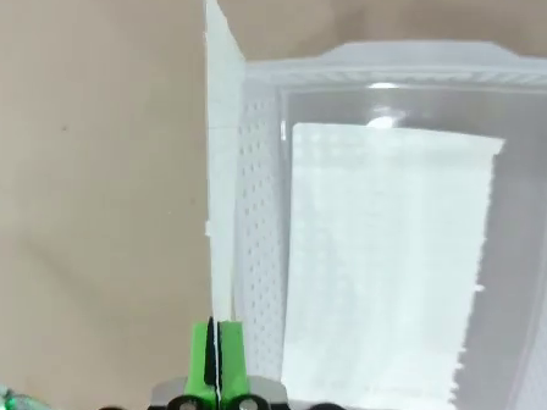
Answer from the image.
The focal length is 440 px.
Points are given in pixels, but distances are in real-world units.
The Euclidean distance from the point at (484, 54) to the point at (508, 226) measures 13.0 cm.
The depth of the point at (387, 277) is 30.4 cm.
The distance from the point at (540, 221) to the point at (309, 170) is 16.4 cm.
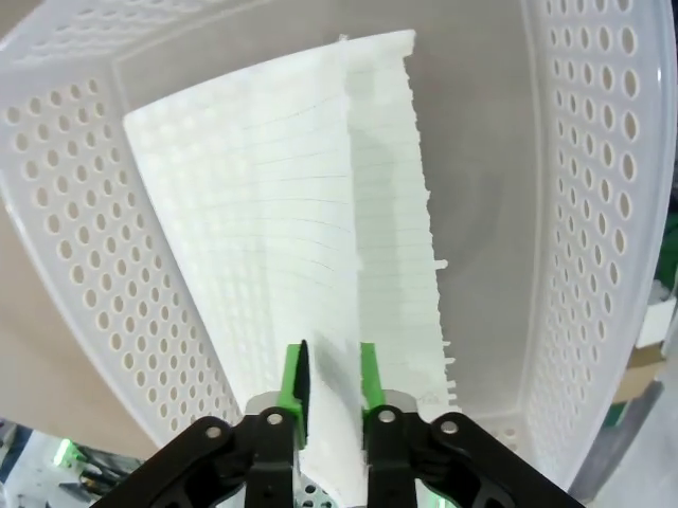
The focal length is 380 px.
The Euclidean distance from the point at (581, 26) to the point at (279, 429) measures 15.1 cm.
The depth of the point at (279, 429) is 9.4 cm.
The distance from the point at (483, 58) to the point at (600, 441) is 199.9 cm.
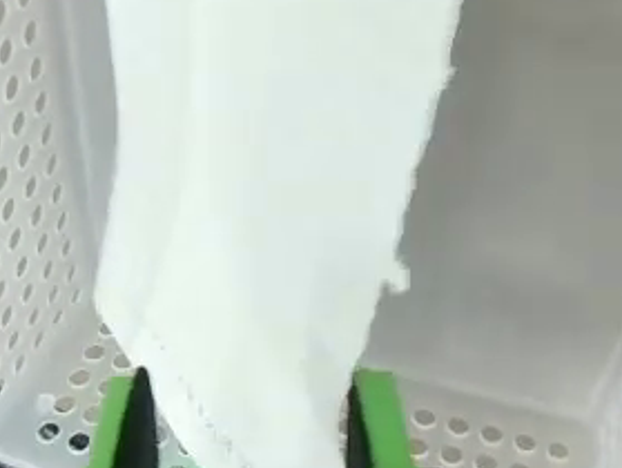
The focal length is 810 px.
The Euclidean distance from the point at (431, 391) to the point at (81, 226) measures 13.5 cm.
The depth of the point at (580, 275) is 23.1 cm.
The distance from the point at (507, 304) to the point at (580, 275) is 2.6 cm.
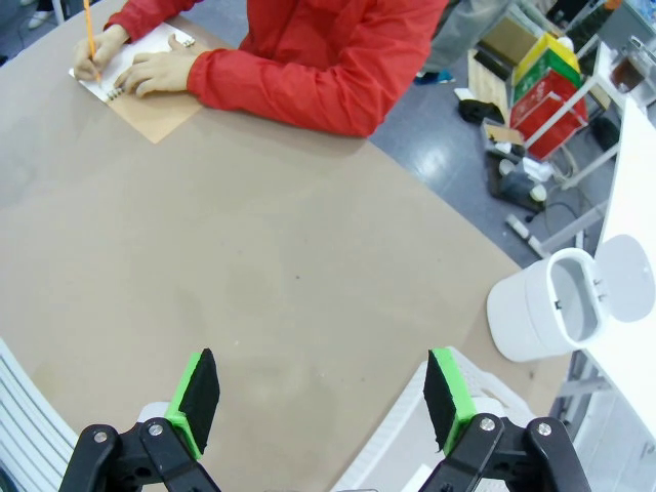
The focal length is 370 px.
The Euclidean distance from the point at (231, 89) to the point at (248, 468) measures 51.0 cm.
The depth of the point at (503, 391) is 40.4 cm.
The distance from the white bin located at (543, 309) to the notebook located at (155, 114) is 61.5 cm.
